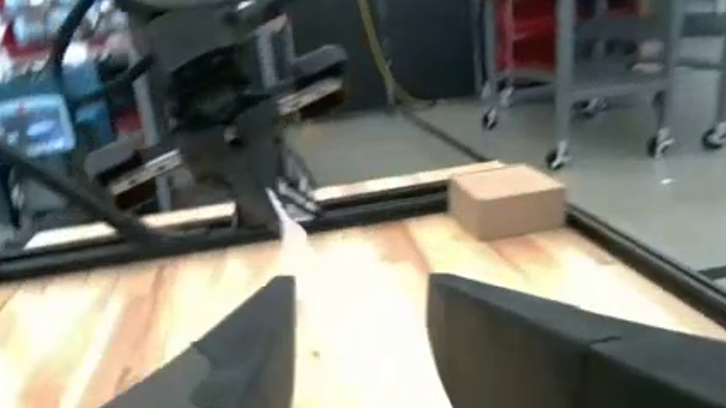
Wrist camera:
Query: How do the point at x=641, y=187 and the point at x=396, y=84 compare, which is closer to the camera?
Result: point at x=641, y=187
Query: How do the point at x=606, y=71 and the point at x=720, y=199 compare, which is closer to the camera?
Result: point at x=720, y=199
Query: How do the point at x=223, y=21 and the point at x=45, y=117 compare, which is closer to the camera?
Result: point at x=223, y=21
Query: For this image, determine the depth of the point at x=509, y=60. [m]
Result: 4.39
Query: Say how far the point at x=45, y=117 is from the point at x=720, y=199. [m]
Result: 3.01
